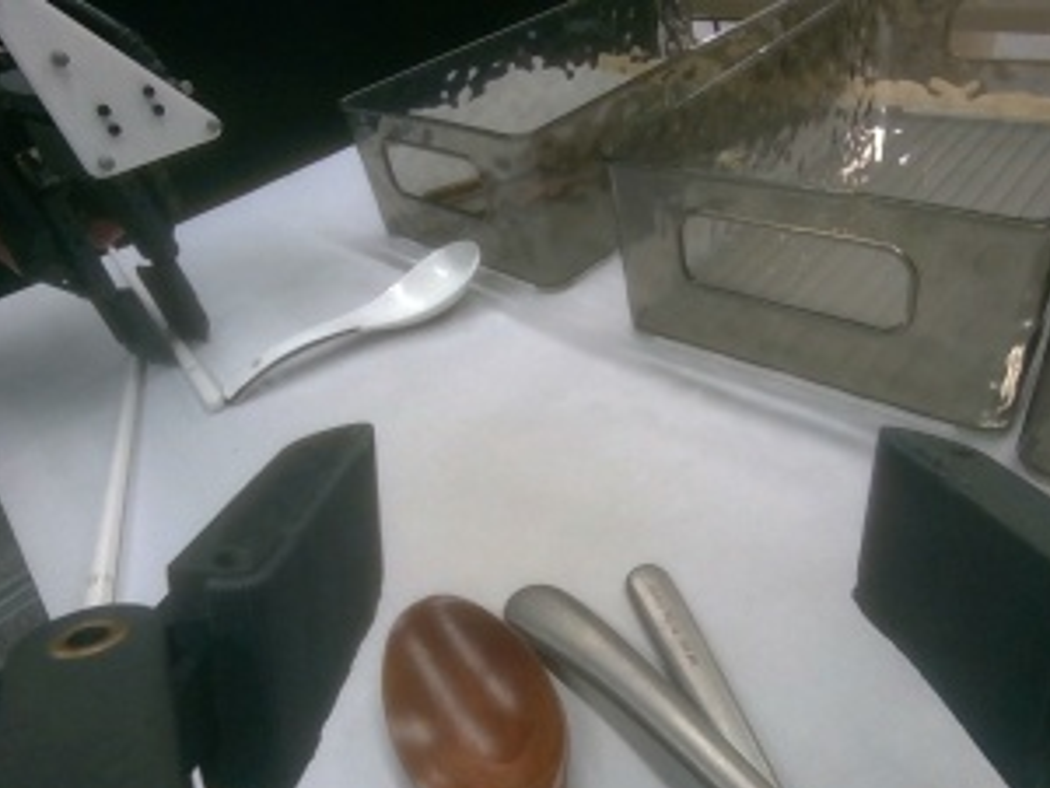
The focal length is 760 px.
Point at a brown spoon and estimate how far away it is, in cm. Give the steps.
Pixel: (477, 730)
Edge pixels: (386, 717), (561, 717)
Span in the image = 561 - 386 = 175 px
Actual span ~ 4.3 cm
Distance = focal length * actual span / span in the image = 760 * 4.3 / 175 = 18.7 cm
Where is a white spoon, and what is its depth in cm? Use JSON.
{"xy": [425, 288], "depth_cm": 36.4}
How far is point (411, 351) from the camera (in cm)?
34.6
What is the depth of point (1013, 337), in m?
0.219
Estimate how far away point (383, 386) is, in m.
0.329
